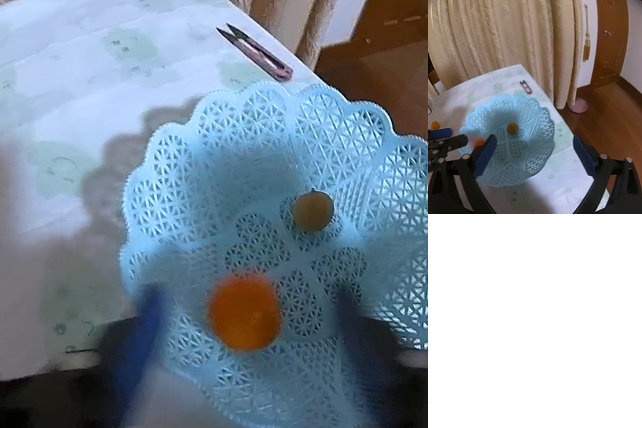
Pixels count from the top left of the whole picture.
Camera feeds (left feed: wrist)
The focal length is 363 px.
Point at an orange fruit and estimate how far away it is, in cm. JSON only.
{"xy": [244, 313], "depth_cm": 16.6}
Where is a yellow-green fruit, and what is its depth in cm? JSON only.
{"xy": [313, 210], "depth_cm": 22.6}
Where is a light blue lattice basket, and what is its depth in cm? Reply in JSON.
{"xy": [382, 162], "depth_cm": 24.6}
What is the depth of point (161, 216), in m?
0.196
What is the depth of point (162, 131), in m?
0.196
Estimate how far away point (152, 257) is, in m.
0.178
